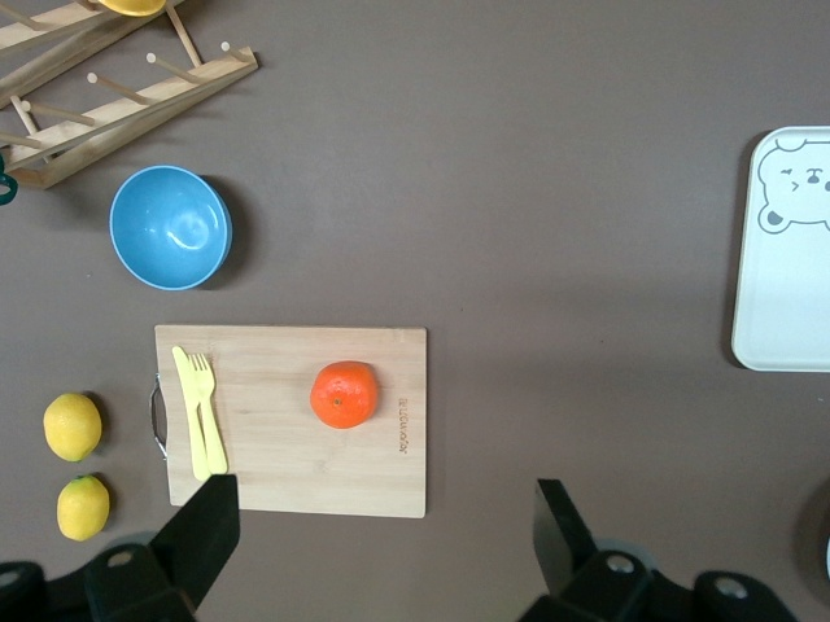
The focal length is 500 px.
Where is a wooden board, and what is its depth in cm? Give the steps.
Location: (295, 463)
Edge pixels: (168, 419), (426, 422)
Span in pixels = √((426 − 168)² + (422 − 419)²) = 258 px
Physical span ≈ 32.3 cm
Depth = focal length × physical span ÷ span in pixels = 500 × 32.3 ÷ 258 = 62.6 cm
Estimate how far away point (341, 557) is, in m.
0.652
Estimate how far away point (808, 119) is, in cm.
53.3
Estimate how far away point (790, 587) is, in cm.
61.7
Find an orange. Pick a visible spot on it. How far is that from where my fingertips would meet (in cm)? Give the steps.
Where the fingertips would meet: at (387, 506), depth ≈ 16.4 cm
Orange: at (344, 391), depth ≈ 54.3 cm
Ahead = object depth − fingertip depth = 54.3 − 16.4 = 37.9 cm
Right of the fingertips ≈ -7.0 cm
Down from the fingertips ≈ 1.9 cm
Distance = √(ahead² + right² + down²) = √(37.9² + (-7.0)² + 1.9²) = 38.6 cm
